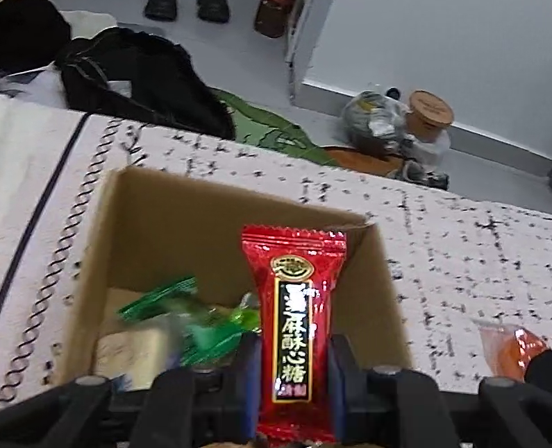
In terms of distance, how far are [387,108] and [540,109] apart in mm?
564

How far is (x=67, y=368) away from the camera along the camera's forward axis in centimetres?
18.7

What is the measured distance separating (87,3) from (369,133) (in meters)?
1.10

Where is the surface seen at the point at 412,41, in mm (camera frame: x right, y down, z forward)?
(377, -509, 1339)

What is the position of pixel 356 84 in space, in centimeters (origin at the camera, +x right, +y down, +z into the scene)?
(23.1, -40.2, 144.5)

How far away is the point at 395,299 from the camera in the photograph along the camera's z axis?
26.1 cm

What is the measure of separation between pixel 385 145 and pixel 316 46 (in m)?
0.34

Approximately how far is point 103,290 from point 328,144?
1.13 metres

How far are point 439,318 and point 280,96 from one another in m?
1.19

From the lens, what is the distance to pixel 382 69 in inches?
55.53

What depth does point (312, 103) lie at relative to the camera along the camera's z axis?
57.88 inches

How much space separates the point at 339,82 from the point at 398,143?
0.25 m

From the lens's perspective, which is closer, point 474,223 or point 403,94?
point 474,223

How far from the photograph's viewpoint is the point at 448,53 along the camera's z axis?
4.448ft

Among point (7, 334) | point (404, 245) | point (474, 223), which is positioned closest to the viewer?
point (7, 334)

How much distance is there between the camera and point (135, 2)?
1.71 meters

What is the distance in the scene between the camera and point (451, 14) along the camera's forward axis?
4.177 ft

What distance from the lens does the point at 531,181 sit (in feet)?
5.19

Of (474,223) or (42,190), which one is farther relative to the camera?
(474,223)

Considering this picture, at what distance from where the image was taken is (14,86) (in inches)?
38.80

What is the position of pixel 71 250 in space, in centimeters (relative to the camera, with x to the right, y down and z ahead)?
(-14.6, 1.8, 34.8)

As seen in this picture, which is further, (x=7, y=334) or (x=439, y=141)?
(x=439, y=141)

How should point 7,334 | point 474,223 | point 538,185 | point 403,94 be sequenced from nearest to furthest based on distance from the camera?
point 7,334
point 474,223
point 403,94
point 538,185
